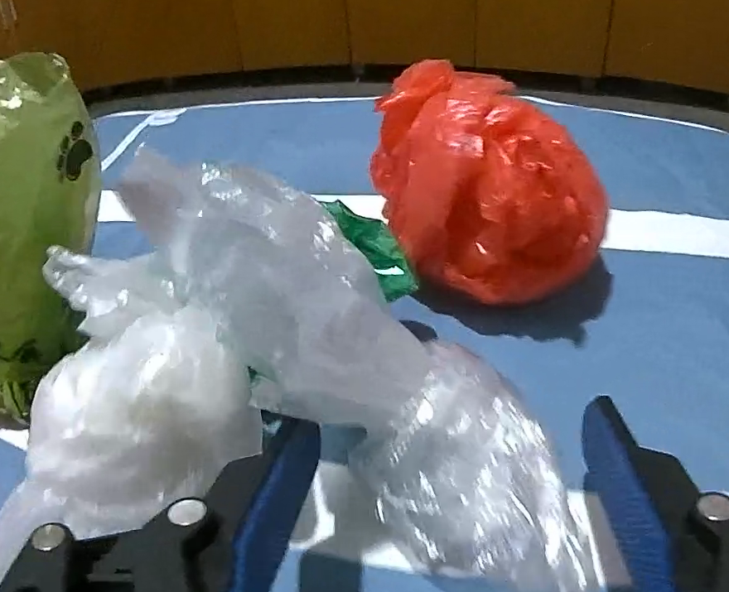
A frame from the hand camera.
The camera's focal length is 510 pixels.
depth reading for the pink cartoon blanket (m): not visible
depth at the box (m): not in frame
